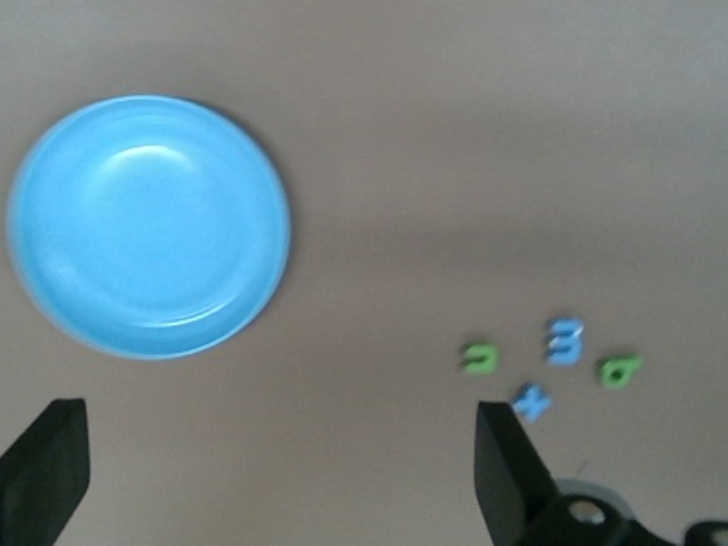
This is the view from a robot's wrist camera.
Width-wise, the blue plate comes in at 204 mm.
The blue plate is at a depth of 499 mm.
